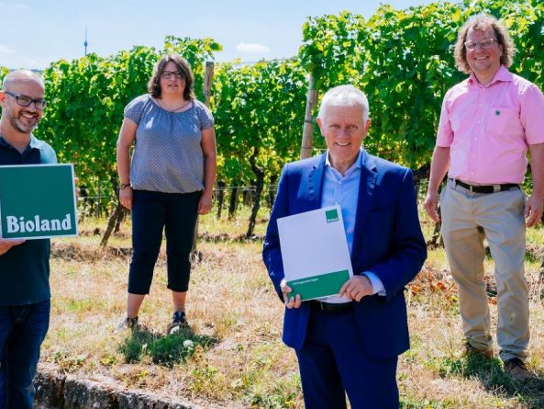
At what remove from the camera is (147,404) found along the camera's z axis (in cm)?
381

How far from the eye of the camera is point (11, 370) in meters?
3.18

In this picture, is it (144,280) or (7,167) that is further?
(144,280)

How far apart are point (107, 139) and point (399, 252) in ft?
33.2

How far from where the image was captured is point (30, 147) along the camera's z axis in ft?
10.1

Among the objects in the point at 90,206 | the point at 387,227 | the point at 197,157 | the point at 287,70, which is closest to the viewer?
the point at 387,227

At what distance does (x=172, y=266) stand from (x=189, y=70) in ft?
4.63

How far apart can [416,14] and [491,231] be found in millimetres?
3805

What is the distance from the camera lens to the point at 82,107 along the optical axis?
12.0 m

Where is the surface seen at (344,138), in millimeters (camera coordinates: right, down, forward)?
(261, -238, 2446)

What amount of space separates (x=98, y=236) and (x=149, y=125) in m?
9.83

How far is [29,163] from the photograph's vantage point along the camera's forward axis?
306 cm

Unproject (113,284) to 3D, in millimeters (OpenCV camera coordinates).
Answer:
(-1598, 804, 6788)

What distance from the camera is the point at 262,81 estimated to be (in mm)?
12781

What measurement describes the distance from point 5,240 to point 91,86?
9.34 metres

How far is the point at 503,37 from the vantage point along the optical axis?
4.03 metres

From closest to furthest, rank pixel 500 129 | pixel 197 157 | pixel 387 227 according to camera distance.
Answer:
pixel 387 227 → pixel 500 129 → pixel 197 157

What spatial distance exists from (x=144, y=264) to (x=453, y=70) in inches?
148

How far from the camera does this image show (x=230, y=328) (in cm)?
491

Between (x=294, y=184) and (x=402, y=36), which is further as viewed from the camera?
(x=402, y=36)

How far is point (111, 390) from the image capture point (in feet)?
13.0

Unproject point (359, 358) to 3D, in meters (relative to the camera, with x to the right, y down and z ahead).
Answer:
(0.31, 0.55, 2.43)

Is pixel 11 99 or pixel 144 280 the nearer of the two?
pixel 11 99
